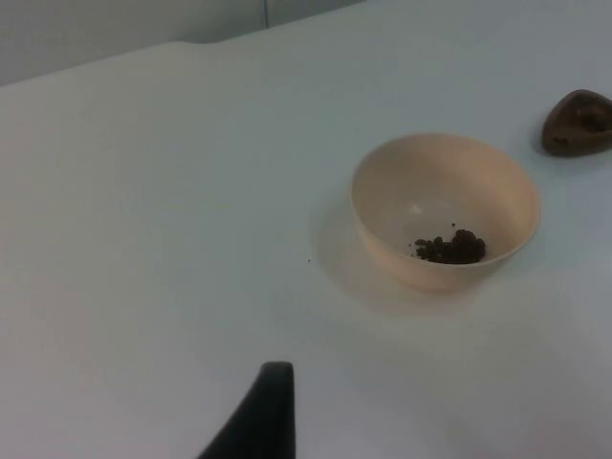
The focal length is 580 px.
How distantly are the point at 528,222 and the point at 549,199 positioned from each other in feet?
0.347

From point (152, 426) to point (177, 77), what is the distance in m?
0.423

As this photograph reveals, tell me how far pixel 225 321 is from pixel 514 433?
0.743ft

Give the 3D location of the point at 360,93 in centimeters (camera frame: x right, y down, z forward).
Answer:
(5.6, -16.5, 66.1)

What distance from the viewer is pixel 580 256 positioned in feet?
1.653

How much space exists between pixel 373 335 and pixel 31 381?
25.6 cm

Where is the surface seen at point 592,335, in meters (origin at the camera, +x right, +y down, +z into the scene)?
(0.217, 0.073, 0.454)

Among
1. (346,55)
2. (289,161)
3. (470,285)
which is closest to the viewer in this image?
(470,285)

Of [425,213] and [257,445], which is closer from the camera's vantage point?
[257,445]

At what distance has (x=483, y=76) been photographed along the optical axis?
0.678m

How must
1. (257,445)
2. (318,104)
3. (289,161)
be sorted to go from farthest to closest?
(318,104) > (289,161) > (257,445)

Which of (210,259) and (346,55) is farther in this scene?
(346,55)

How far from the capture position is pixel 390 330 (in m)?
0.460

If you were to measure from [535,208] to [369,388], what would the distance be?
188mm

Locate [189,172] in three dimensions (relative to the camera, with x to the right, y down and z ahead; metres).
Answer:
(-0.118, -0.066, 0.579)

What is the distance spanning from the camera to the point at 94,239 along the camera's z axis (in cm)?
52.3

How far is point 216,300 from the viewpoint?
0.479 m

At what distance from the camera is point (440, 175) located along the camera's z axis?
52.3 centimetres

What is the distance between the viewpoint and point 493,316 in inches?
18.34

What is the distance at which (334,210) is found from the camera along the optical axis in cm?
54.3

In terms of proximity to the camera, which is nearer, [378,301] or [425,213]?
[378,301]

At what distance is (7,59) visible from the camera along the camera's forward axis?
0.657m

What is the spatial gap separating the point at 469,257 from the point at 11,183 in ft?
1.424
